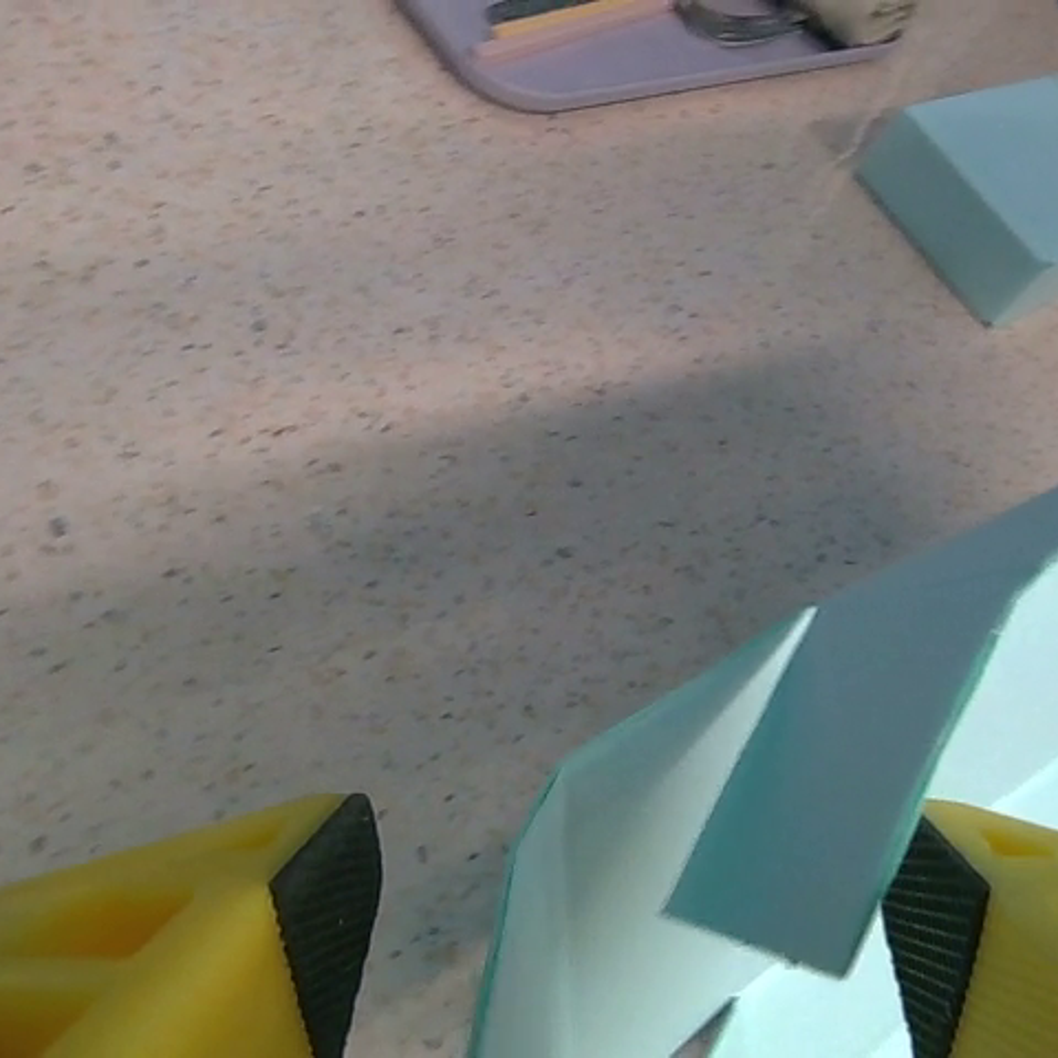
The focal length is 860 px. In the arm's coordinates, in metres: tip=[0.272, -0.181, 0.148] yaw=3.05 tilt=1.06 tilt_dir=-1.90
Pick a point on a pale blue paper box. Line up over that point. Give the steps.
Pale blue paper box: at (1006, 181)
Going straight down, the gripper lands at: (410, 946)
Offset right in the image ≈ 0.226 m
Offset up in the image ≈ 0.330 m
Image right, in the arm's axes = (cos(yaw), sin(yaw)) = (cos(3.05), sin(3.05)) = (-0.996, 0.091)
Image up, in the arm's axes = (-sin(yaw), cos(yaw)) = (-0.091, -0.996)
Move = offset right * image right + offset up * image up = 0.226 * (-0.996, 0.091) + 0.330 * (-0.091, -0.996) = (-0.255, -0.308) m
New position = tip + move = (0.272, -0.181) + (-0.255, -0.308) = (0.017, -0.489) m
Length of the move = sqrt((-0.255)^2 + (-0.308)^2) = 0.400 m
Lined up before moving (within 0.02 m)? 0.400 >= 0.02, so no
